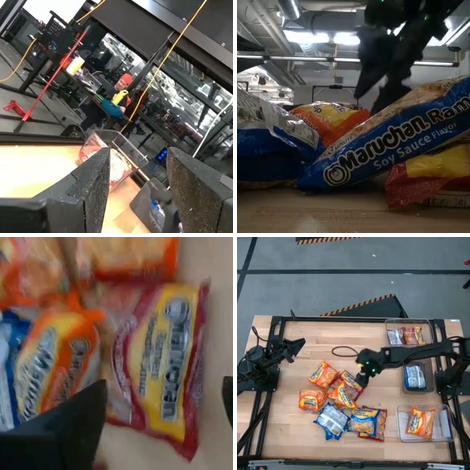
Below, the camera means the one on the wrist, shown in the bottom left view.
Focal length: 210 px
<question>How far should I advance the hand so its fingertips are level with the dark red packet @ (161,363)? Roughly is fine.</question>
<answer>2in</answer>
